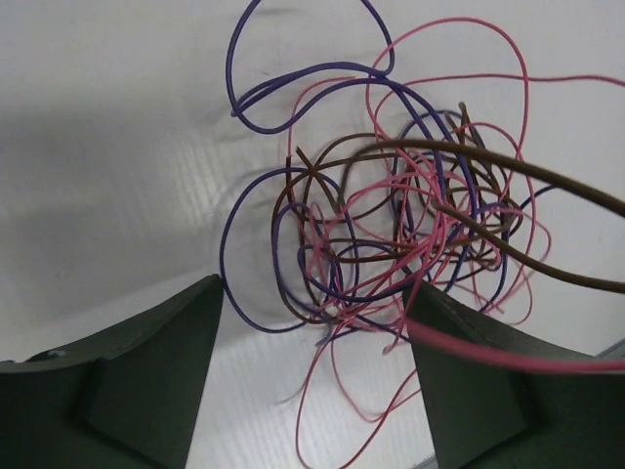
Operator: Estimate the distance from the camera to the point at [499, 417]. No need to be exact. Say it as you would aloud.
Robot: Seven centimetres
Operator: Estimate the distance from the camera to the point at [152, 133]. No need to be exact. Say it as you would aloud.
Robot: Fifteen centimetres
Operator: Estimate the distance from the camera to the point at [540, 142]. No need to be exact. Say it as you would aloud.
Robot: Twenty-two centimetres
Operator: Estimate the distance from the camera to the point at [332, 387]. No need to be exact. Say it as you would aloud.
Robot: Nineteen centimetres
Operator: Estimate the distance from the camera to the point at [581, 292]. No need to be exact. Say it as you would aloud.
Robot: Twenty-five centimetres
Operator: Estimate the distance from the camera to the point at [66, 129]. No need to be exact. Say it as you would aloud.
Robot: Fourteen centimetres
